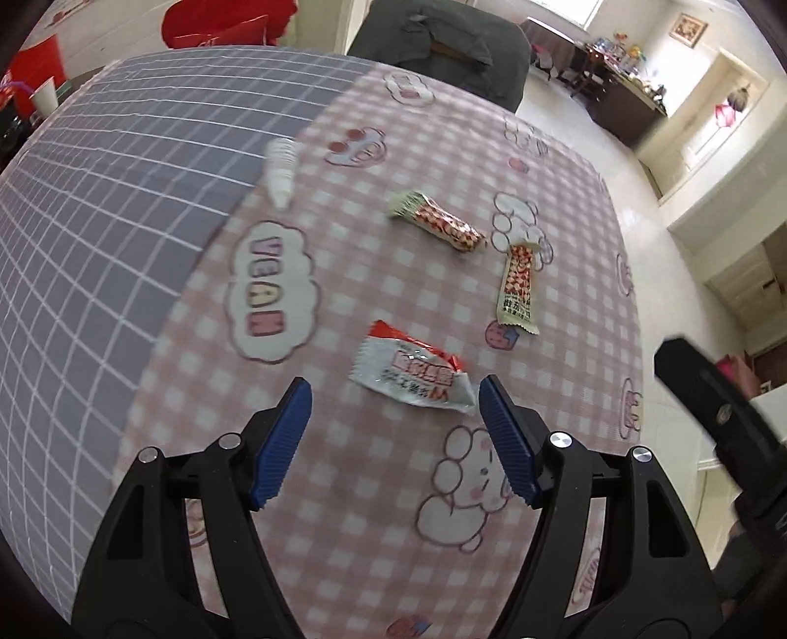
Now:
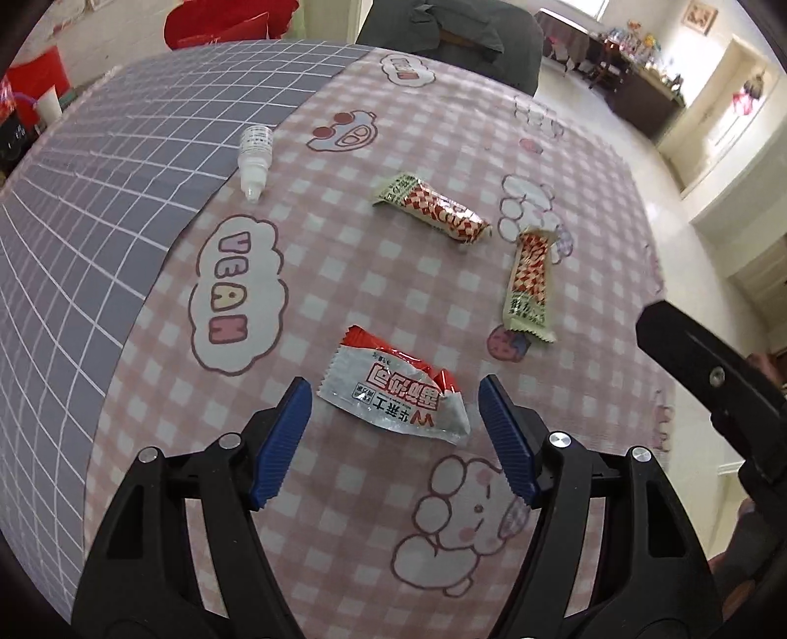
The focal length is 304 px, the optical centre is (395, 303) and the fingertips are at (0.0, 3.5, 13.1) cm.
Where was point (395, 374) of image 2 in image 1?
[415, 359]
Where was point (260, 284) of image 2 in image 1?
[294, 284]
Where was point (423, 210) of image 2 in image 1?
[431, 224]
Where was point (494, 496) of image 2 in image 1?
[495, 460]
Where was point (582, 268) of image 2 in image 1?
[560, 274]
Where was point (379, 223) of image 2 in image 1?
[394, 234]
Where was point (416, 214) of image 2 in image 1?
[426, 227]
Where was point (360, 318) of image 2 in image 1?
[383, 314]
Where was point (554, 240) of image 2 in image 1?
[538, 250]
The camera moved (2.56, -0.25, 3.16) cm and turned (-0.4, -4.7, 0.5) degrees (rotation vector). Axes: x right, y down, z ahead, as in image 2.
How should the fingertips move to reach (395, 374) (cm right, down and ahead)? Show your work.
In image 1: (415, 359)
Lens distortion: small
Without the rotation = (415, 359) rotated by (0.4, 4.7, -0.5) degrees = (441, 357)
Shift in x = 441 − 395 = 46 px
Pixels from centre = 441 − 395 = 46 px
Depth = (focal length × move right − pixels from centre × move ahead) ÷ shift = (304 × 2.56 − 46 × 3.16) ÷ 46 = (778.24 − 145.36) ÷ 46 = 632.88 ÷ 46 = 13.8 cm
Right of the camera = (x − centre x) × depth ÷ focal length = (395 − 395) × 13.8 ÷ 304 = 0.0 cm
Down from the camera = (y − centre y) × depth ÷ focal length = (374 − 303) × 13.8 ÷ 304 = 3.2 cm
Offset = (right, down, depth) − fingertips = (0.0, 3.2, 13.8) − (0.0, 3.5, 13.1) = (0.0, -0.3, 0.7) cm
Between the fingers? maybe
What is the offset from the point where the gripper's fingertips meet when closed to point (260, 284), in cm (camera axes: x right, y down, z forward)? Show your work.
In image 1: (294, 284)
Lens distortion: too large to triangulate
Estimated depth ≈ 15.3 cm
Right of the camera ≈ -7.3 cm
Down from the camera ≈ -1.0 cm
Offset = (right, down, depth) − fingertips = (-7.3, -1.0, 15.3) − (0.0, 3.5, 13.1) = (-7.3, -4.5, 2.2) cm
Between the fingers? no
